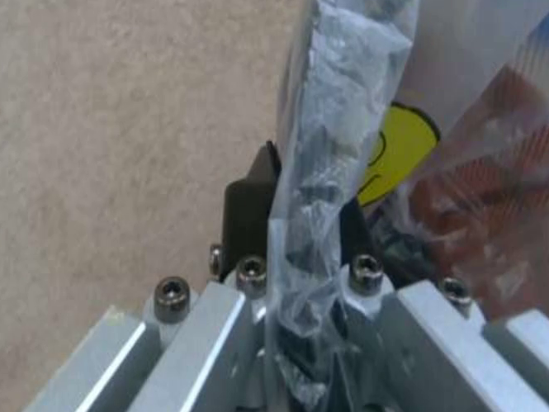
Compute the depth of the surface at (278, 53) in camera coordinates. Answer in a sentence.
That's 0.407 meters.
What is the distance between the camera and the surface at (130, 283)? Answer in a sentence.
That's 0.344 meters.
Has the surface at (123, 100) got more than 0.2 meters of space between it and the camera? Yes or no?
Yes.
Give the depth of the surface at (251, 105) relative to the camera. Answer in a sentence.
Its depth is about 0.392 meters.
Is the surface at (147, 24) farther from the camera than the surface at (65, 287), or is it the other way around? Answer in a sentence.
The farther one is the surface at (147, 24).
What's the camera's distance to the surface at (267, 16)? Answer in a sentence.
It's 0.415 meters away.
